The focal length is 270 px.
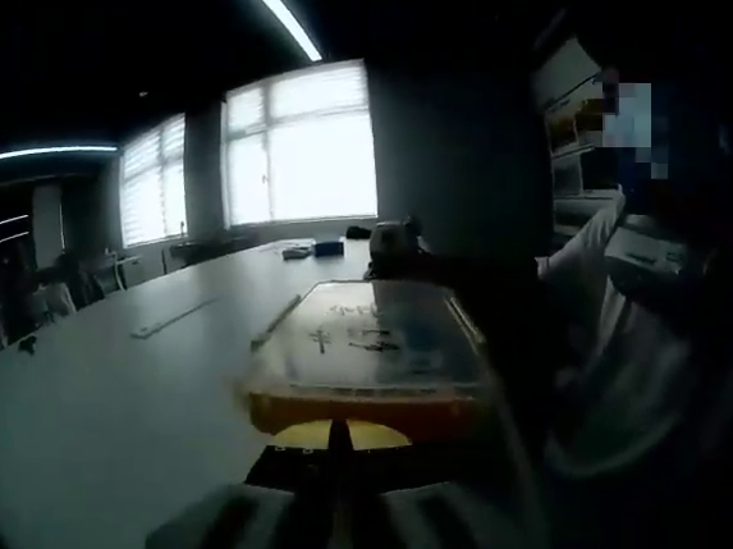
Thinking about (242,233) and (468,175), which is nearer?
(468,175)

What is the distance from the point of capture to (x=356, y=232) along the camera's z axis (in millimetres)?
2233

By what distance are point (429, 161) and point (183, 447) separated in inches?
109.40

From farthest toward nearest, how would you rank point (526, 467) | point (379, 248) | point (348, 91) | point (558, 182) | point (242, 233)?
point (242, 233) → point (348, 91) → point (558, 182) → point (379, 248) → point (526, 467)

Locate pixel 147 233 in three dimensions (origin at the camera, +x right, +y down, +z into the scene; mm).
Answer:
(-3322, -704, 3147)

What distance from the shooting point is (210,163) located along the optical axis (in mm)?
2785

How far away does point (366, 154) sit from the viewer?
2.649 m

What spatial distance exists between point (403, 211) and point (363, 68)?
1758 mm

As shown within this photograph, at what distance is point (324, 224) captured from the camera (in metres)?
2.815

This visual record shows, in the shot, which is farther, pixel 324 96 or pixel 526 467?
pixel 324 96

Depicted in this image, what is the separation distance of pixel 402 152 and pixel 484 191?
0.900 metres

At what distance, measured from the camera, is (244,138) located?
2777 mm

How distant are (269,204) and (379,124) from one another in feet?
4.943

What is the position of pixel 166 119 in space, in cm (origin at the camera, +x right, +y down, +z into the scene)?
(-287.5, -239.1, 272.7)

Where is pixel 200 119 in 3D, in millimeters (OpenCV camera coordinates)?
(-2135, -2112, 2674)

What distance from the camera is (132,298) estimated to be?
2.242 ft

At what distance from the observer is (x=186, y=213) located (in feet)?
9.751

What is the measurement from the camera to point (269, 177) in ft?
9.346

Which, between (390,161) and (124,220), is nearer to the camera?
(390,161)

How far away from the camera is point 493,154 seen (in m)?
2.362

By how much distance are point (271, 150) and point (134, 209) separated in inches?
104.70

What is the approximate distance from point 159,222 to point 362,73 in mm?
3371

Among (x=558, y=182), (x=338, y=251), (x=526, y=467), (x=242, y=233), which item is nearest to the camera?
(x=526, y=467)
